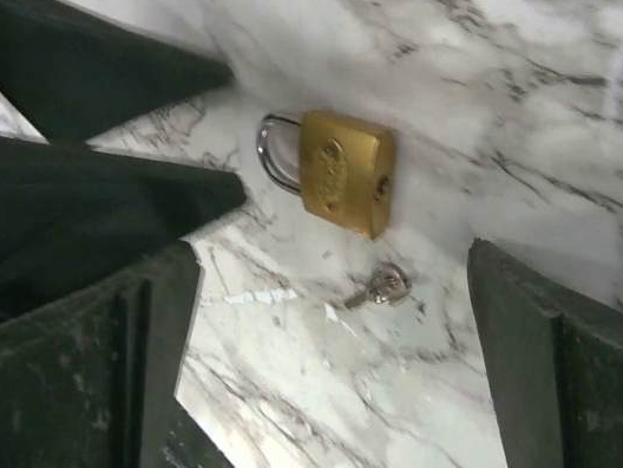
**Question:** With respect to the gripper, is the small silver key located at (388, 287) located on the left or on the right?
**Answer:** right

**Question:** how much do we shift the wrist sideways to center the fingers on the brass padlock located at (343, 184)
I need it in cm. Number only. Count right as positive.
**Answer:** +0.4

**Question:** Would a 1 centimetre advance of the TCP along its approach vector fall short of the brass padlock located at (343, 184)? True or false?
**Answer:** true

